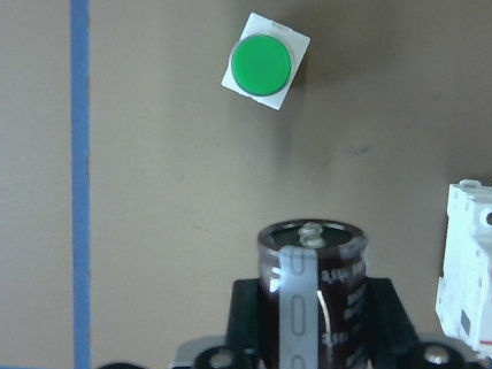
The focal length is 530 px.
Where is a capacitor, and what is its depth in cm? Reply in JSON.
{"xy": [310, 258], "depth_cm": 13.2}
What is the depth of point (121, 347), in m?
0.31
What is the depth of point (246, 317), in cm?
13.3
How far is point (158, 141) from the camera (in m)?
0.29
